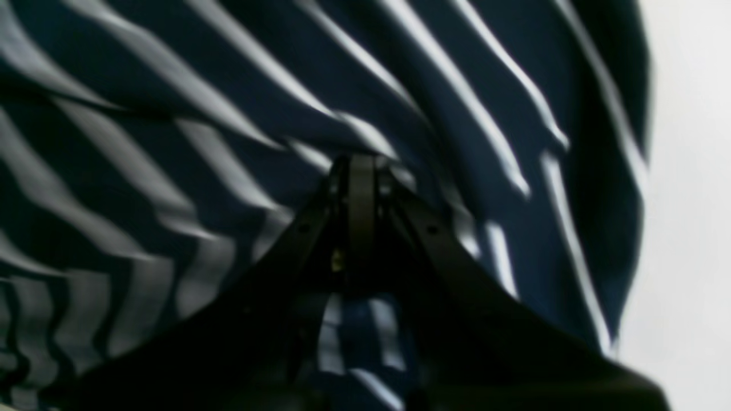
The surface at (440, 100) is at a depth of 117 mm.
